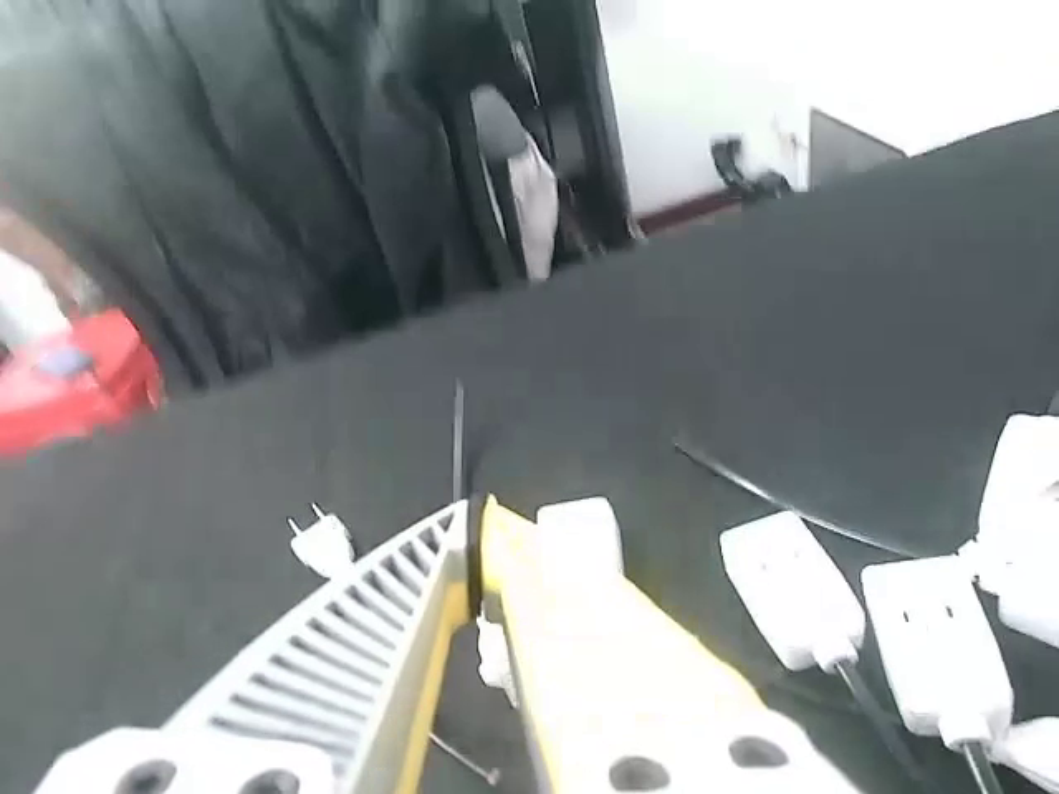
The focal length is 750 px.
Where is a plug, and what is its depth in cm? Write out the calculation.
Location: (321, 545)
Opposite edges: (298, 557), (345, 528)
Size in the image = √((345 - 298)² + (557 - 528)²) = 55 px
Real size ≈ 2.3 cm
Distance = focal length × real size / size in the image = 750 × 2.3 / 55 = 31.4 cm
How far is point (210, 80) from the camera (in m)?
0.571
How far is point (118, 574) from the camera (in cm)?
33.8
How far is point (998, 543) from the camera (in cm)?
24.4
